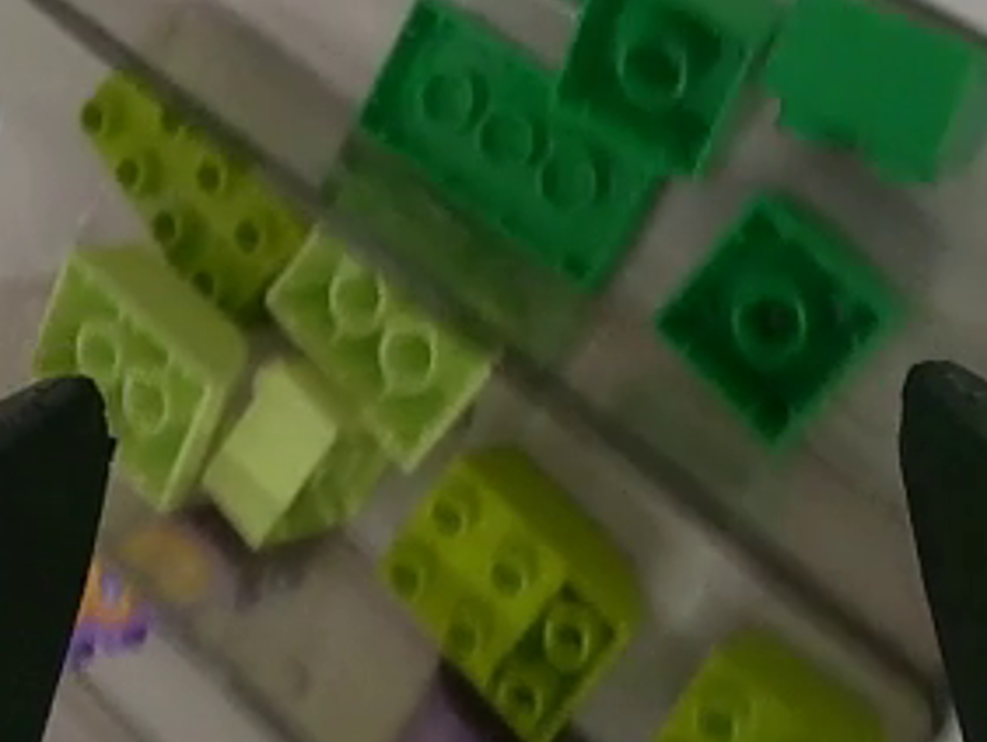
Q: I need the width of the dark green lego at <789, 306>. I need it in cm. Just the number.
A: 3.0
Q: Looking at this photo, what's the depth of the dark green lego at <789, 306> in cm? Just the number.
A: 23.4
